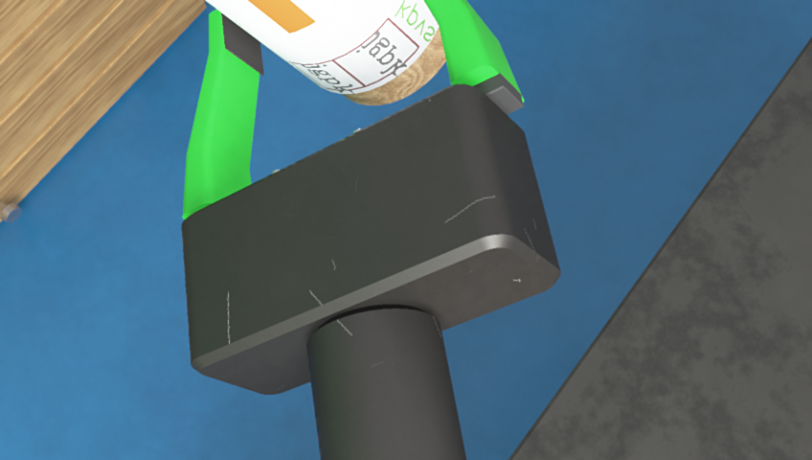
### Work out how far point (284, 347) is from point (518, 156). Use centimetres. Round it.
10 cm

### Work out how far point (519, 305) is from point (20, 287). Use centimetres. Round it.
65 cm

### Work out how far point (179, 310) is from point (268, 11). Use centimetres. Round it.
100 cm

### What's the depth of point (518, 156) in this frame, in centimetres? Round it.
33 cm

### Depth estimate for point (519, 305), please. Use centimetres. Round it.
131 cm

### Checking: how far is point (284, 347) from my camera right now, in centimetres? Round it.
33 cm

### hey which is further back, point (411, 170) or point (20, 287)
Point (20, 287)

